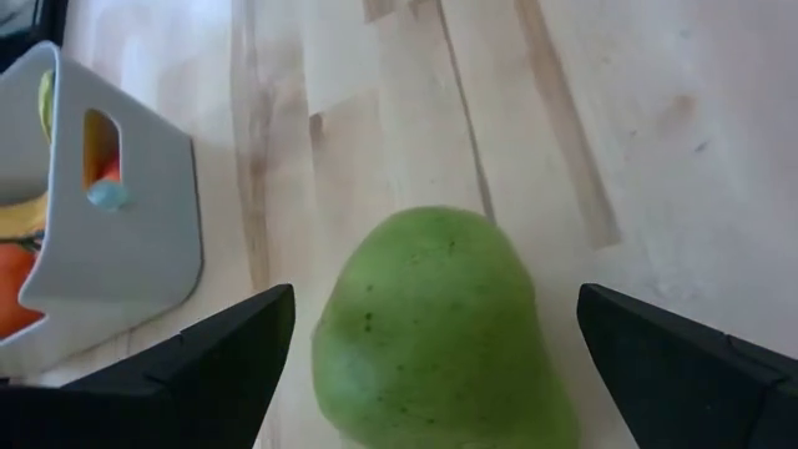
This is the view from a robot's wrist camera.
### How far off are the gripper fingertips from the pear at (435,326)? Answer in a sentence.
Measured at the fingertips, my distance to the pear at (435,326) is 0.8 centimetres.

